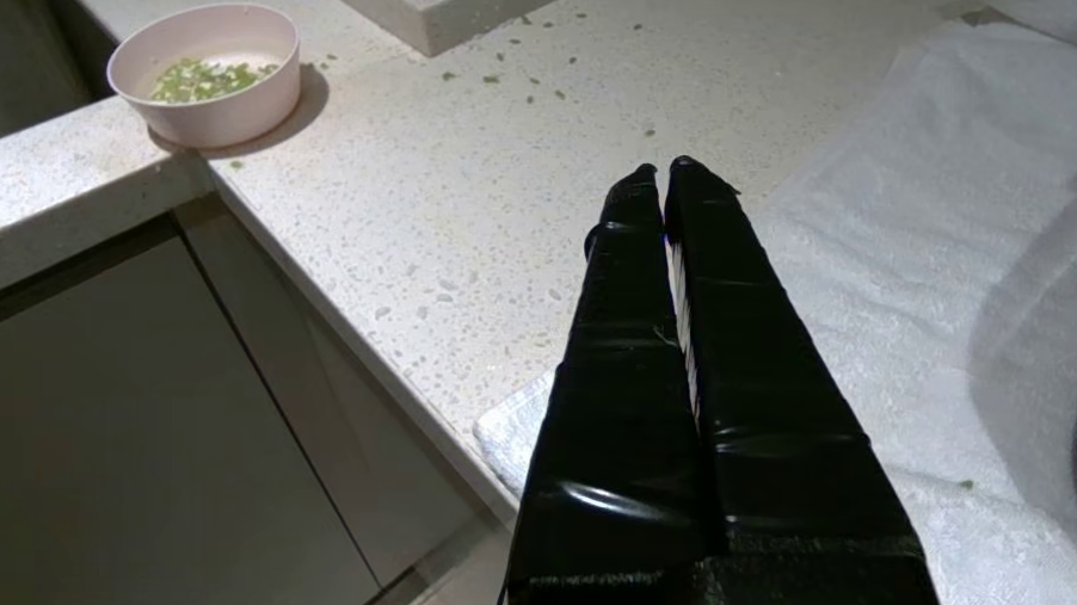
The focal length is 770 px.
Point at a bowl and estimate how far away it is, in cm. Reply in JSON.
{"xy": [233, 32], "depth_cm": 55.2}
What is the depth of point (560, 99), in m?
0.55
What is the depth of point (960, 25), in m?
0.60
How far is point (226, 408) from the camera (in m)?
0.66
